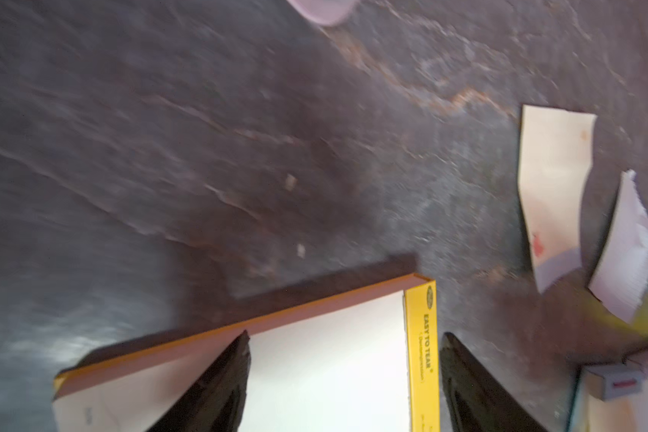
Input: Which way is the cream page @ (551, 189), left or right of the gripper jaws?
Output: Measured against the claw, the cream page @ (551, 189) lies right.
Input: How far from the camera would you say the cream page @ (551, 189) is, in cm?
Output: In camera coordinates, the cream page @ (551, 189) has a depth of 19.9 centimetres.
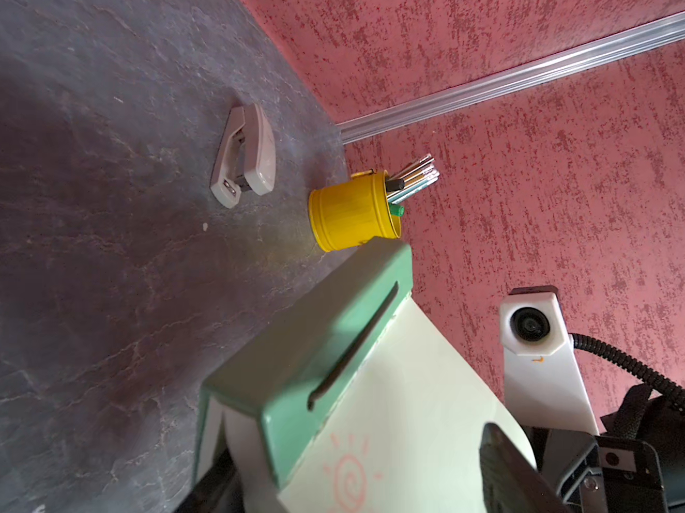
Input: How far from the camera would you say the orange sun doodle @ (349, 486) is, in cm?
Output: In camera coordinates, the orange sun doodle @ (349, 486) has a depth of 8.8 centimetres.
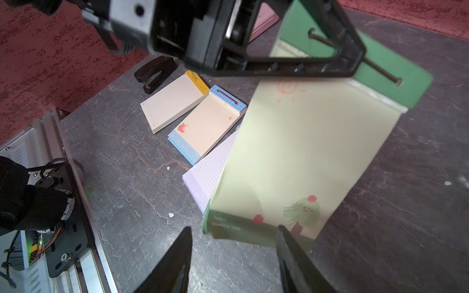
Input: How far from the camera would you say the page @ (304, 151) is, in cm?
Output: In camera coordinates, the page @ (304, 151) has a depth of 10.9 centimetres.
